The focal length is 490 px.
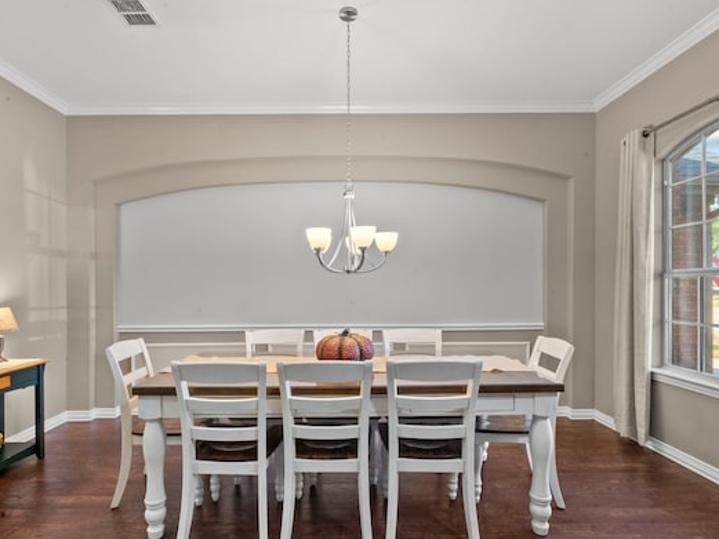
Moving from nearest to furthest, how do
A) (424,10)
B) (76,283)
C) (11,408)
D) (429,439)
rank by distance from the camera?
(429,439)
(424,10)
(11,408)
(76,283)

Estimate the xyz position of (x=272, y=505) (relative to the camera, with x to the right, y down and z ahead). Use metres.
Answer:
(-0.50, 1.37, 2.79)

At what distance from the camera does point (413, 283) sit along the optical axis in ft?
15.7

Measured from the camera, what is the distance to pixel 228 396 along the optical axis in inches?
94.2

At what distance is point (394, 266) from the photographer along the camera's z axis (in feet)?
15.6

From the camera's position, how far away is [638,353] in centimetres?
379

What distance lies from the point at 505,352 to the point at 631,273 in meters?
1.34

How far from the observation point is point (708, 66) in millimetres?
3292

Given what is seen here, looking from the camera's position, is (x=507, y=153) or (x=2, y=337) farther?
(x=507, y=153)

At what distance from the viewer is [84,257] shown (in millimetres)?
4535

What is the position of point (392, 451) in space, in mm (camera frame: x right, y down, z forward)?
(159, 885, 2366)

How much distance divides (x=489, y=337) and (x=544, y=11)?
2814 mm

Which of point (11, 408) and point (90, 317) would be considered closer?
point (11, 408)

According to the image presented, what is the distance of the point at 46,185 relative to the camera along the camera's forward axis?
13.9ft

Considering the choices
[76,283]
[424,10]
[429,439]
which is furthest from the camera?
[76,283]

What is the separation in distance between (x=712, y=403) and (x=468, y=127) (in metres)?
2.92

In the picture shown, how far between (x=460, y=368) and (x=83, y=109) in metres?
4.26

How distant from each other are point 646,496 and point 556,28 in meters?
2.99

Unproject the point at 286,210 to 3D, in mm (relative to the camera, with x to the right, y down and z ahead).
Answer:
(-717, -577, 4754)

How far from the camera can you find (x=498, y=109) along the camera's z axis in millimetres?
4628

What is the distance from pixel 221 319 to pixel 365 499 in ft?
9.17

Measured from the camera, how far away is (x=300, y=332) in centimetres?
362
